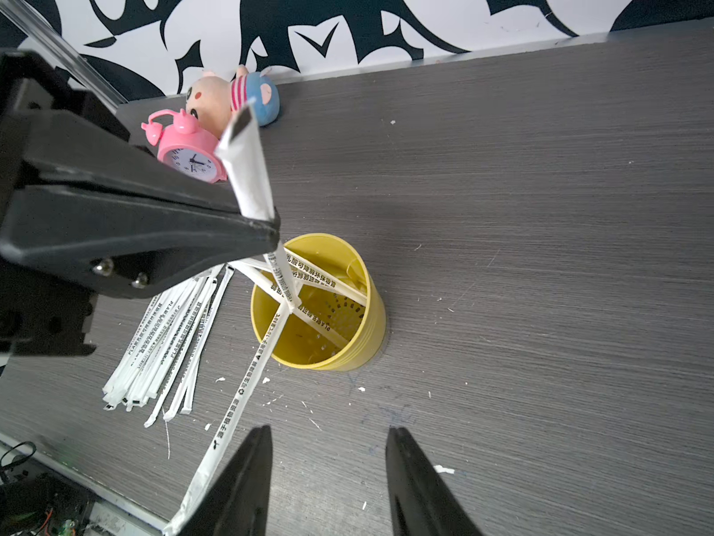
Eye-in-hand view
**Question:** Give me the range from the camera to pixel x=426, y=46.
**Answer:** 0.511 m

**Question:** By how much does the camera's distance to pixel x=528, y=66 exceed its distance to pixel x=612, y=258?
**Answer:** 0.106 m

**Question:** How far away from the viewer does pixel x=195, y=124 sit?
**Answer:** 0.459 m

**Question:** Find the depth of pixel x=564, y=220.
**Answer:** 0.387 m

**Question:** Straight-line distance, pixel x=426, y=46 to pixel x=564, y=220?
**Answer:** 0.344 m

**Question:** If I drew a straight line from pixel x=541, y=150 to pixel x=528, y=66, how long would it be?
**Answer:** 0.140 m

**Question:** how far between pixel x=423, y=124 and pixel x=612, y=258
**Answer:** 0.297 m

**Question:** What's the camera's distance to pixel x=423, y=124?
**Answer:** 0.482 m

